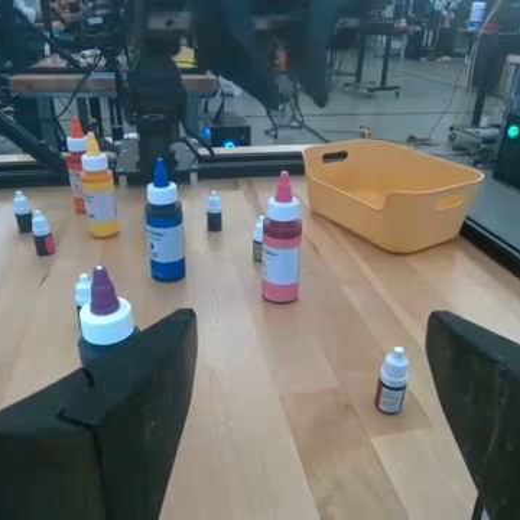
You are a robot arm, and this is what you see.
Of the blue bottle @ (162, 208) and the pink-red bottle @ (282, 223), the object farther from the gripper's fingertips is the blue bottle.
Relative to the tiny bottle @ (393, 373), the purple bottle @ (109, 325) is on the left in the image.
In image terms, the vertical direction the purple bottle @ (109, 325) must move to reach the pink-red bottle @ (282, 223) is up.
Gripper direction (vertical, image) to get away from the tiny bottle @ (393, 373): up.
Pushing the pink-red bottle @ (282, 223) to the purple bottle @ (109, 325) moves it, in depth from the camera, closer
